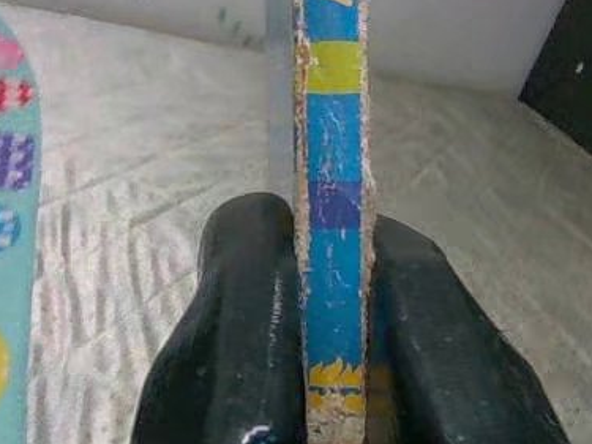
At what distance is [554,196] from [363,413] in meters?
1.27

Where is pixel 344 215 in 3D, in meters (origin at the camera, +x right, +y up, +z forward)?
(0.006, 0.001, 0.074)

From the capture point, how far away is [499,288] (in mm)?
879

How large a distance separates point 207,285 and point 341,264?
0.02 meters

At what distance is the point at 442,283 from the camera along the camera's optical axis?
2.93 inches

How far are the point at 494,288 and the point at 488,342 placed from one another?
0.85 m

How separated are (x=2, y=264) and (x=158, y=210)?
20.9cm

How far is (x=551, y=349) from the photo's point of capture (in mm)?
796

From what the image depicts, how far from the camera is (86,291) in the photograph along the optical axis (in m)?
0.63

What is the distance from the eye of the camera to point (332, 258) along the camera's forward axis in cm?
7.4

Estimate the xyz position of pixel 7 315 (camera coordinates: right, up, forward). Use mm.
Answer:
(-261, -84, 571)

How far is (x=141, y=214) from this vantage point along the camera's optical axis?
0.77 meters

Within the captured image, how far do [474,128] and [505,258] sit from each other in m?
0.54

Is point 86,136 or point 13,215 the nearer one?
point 13,215

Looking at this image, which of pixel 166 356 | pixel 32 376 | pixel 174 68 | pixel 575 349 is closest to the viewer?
pixel 166 356

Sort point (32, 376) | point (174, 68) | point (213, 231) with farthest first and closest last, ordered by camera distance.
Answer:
point (174, 68) > point (32, 376) > point (213, 231)

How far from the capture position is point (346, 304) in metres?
0.07

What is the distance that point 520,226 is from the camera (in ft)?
3.52

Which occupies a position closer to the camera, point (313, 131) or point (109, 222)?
point (313, 131)

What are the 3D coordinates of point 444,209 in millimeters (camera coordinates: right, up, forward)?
(238, 21, 1038)

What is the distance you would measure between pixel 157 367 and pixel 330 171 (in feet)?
0.10

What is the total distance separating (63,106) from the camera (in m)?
0.93

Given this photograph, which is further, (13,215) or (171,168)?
(171,168)
